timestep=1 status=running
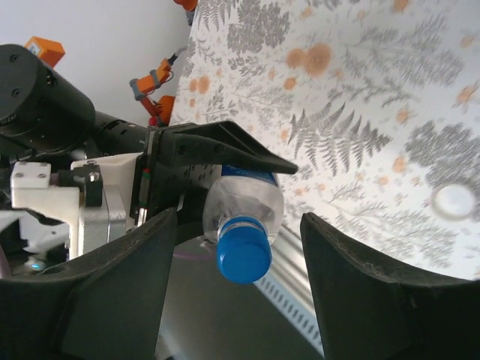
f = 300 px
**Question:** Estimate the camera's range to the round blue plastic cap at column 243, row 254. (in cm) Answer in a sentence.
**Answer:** From the viewpoint of this photo, the round blue plastic cap at column 243, row 254 is 15.7 cm away.

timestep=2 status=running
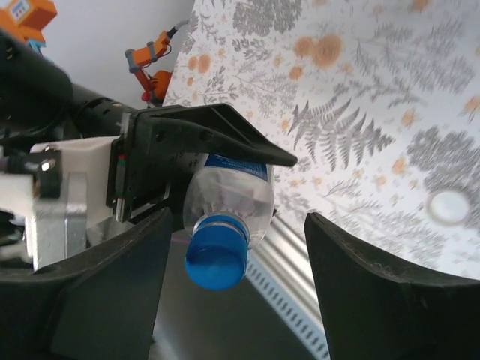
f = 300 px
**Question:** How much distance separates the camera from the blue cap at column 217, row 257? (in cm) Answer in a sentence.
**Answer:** The z-distance from the camera to the blue cap at column 217, row 257 is 13.7 cm.

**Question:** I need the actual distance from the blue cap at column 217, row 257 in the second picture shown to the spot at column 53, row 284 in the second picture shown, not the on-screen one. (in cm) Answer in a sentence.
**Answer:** The distance from the blue cap at column 217, row 257 in the second picture shown to the spot at column 53, row 284 in the second picture shown is 8.7 cm.

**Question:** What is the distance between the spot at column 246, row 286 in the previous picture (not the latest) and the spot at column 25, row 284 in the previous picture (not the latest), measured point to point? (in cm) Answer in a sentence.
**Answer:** The actual distance between the spot at column 246, row 286 in the previous picture (not the latest) and the spot at column 25, row 284 in the previous picture (not the latest) is close to 54.6 cm.

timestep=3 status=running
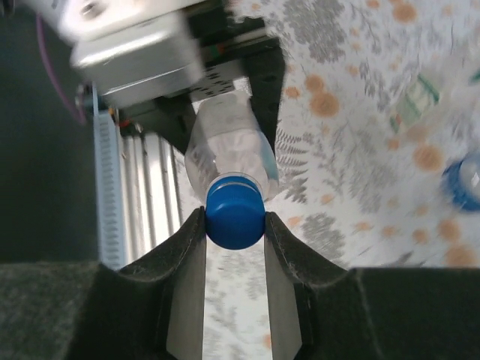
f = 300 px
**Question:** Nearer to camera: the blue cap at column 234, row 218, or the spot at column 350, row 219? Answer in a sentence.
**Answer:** Measured from the camera, the closer of the blue cap at column 234, row 218 and the spot at column 350, row 219 is the blue cap at column 234, row 218.

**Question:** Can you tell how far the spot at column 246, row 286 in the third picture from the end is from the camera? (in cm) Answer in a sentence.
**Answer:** Along the camera's viewing axis, the spot at column 246, row 286 in the third picture from the end is 55.7 cm out.

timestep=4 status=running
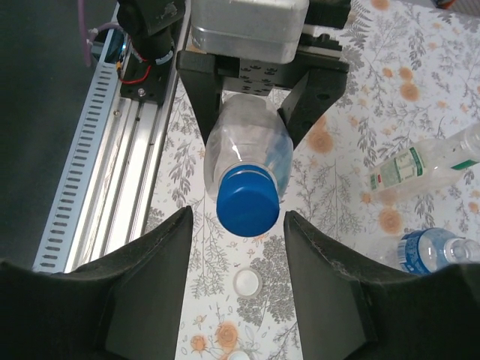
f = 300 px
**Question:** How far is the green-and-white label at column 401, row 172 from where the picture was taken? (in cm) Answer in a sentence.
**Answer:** The range from the camera to the green-and-white label at column 401, row 172 is 40.6 cm.

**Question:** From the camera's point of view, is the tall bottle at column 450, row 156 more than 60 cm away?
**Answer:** No.

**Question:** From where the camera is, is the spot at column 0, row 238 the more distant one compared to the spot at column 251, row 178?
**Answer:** Yes.

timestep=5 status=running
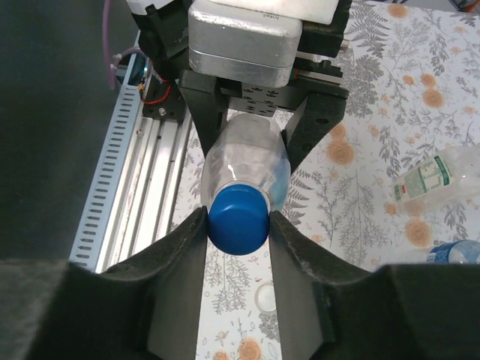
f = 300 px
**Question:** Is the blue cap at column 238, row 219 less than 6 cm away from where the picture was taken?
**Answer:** No.

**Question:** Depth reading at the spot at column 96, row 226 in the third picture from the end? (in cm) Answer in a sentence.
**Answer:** Looking through the camera, the spot at column 96, row 226 in the third picture from the end is about 46.5 cm away.

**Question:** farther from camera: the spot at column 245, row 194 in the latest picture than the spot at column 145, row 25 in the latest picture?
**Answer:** No.

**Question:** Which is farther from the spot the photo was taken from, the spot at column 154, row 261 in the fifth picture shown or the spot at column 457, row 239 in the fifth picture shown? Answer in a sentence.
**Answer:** Measured from the camera, the farther of the spot at column 154, row 261 in the fifth picture shown and the spot at column 457, row 239 in the fifth picture shown is the spot at column 457, row 239 in the fifth picture shown.

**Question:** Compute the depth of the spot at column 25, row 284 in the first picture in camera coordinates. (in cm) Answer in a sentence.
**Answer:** The estimated depth of the spot at column 25, row 284 in the first picture from the camera is 4.6 cm.

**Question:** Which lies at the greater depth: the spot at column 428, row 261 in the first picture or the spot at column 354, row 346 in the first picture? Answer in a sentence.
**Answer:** Between the spot at column 428, row 261 in the first picture and the spot at column 354, row 346 in the first picture, the greater distance from the camera belongs to the spot at column 428, row 261 in the first picture.

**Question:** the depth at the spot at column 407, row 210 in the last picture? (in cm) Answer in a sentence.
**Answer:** The distance between the lens and the spot at column 407, row 210 in the last picture is 45.8 cm.

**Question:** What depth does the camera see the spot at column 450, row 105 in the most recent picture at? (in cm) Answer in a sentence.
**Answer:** The z-distance from the camera to the spot at column 450, row 105 in the most recent picture is 54.0 cm.

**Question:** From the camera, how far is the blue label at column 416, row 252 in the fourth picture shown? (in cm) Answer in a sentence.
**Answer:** The z-distance from the camera to the blue label at column 416, row 252 in the fourth picture shown is 35.1 cm.

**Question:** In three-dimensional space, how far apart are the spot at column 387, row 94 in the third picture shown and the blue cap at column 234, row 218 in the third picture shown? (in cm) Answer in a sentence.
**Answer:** Between the spot at column 387, row 94 in the third picture shown and the blue cap at column 234, row 218 in the third picture shown, the distance is 43.3 cm.

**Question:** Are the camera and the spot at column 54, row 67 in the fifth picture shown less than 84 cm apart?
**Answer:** Yes.

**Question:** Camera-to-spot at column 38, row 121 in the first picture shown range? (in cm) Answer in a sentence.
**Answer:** The camera sees the spot at column 38, row 121 in the first picture shown at a depth of 19.2 cm.

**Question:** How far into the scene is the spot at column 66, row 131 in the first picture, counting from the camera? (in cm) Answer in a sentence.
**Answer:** The camera sees the spot at column 66, row 131 in the first picture at a depth of 21.4 cm.

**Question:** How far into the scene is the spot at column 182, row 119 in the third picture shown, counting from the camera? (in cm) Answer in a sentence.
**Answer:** In camera coordinates, the spot at column 182, row 119 in the third picture shown has a depth of 19.2 cm.

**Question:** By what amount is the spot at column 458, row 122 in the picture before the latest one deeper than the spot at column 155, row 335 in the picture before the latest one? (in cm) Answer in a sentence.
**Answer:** Behind the spot at column 155, row 335 in the picture before the latest one, at a greater camera distance, sits the spot at column 458, row 122 in the picture before the latest one, by 47.1 cm.

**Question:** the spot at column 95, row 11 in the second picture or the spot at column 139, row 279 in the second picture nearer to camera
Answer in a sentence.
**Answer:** Checking the spot at column 95, row 11 in the second picture against the spot at column 139, row 279 in the second picture, the one with less depth is the spot at column 139, row 279 in the second picture.

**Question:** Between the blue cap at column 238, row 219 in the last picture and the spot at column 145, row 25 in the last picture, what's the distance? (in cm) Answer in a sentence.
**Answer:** The vector from the blue cap at column 238, row 219 in the last picture to the spot at column 145, row 25 in the last picture has a length of 36.3 cm.

